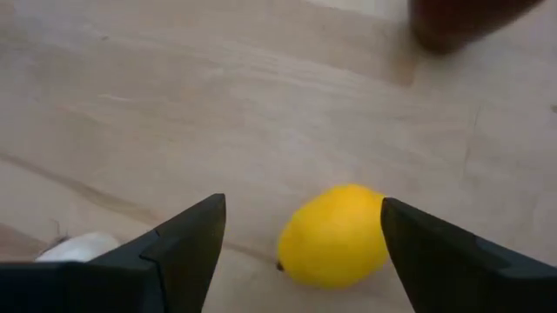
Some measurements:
Say how far the tool tip is from the yellow lemon located at column 335, row 235. Answer in m. A rough figure will do.
=> About 0.04 metres from the yellow lemon located at column 335, row 235.
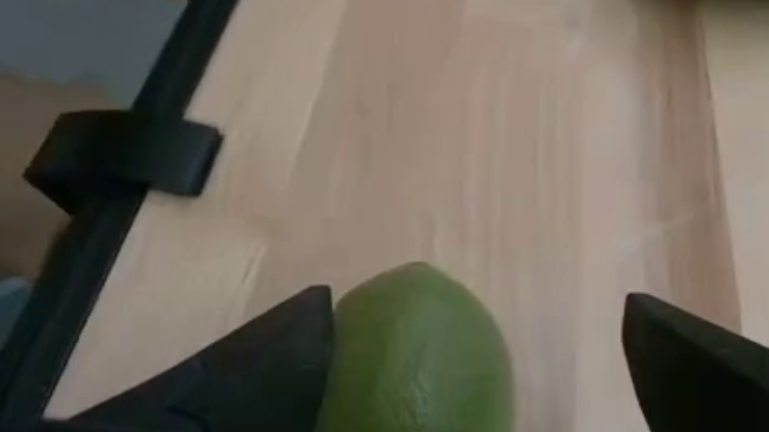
Say how far the tool tip is from the green lime located at column 415, row 392. Answer in m. A rough figure will do.
=> About 0.02 metres from the green lime located at column 415, row 392.
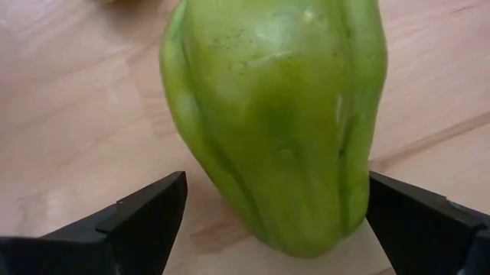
Say how far the tool tip is from the light green pepper located at column 276, row 114. Answer in m. A rough figure will do.
=> About 0.05 metres from the light green pepper located at column 276, row 114.
